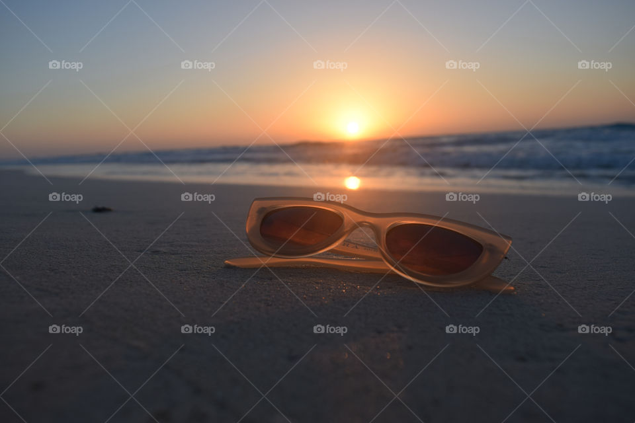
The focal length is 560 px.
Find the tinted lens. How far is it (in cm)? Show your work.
Location: (432, 249)
Opposite edges: (385, 241), (478, 256)
Apparent size = sqrt((478 - 385)^2 + (256 - 241)^2) = 94 px
Physical size: about 4.9 cm
Distance from the camera = focal length * physical size / apparent size = 560 * 4.9 / 94 = 29.2 cm
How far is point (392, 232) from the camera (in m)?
0.297
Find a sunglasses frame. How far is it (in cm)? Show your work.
Location: (381, 230)
Opposite edges: (248, 219), (504, 256)
Apparent size = sqrt((504 - 248)^2 + (256 - 219)^2) = 259 px
Physical size: about 13.8 cm
Distance from the camera = focal length * physical size / apparent size = 560 * 13.8 / 259 = 29.8 cm
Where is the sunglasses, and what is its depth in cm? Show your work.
Location: (391, 234)
Opposite edges: (247, 227), (503, 256)
Apparent size = sqrt((503 - 247)^2 + (256 - 227)^2) = 258 px
Physical size: about 13.8 cm
Distance from the camera = focal length * physical size / apparent size = 560 * 13.8 / 258 = 30.0 cm
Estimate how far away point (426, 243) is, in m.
0.292
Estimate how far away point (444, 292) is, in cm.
28.3
